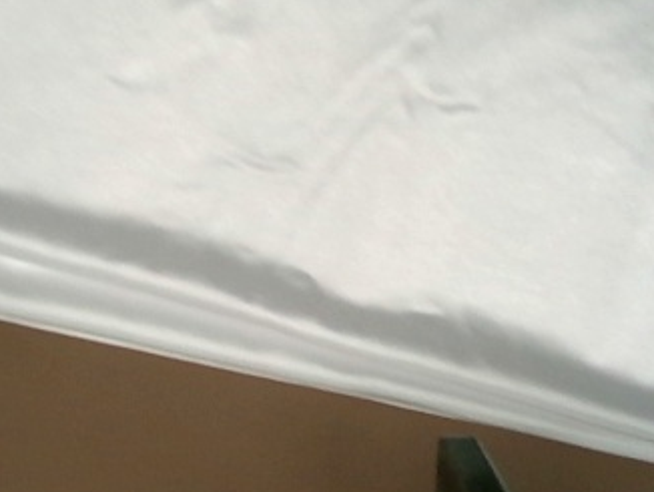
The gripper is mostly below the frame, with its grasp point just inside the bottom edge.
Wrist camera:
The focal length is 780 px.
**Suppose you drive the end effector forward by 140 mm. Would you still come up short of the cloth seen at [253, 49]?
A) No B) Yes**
B

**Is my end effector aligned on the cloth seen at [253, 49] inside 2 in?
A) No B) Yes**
A

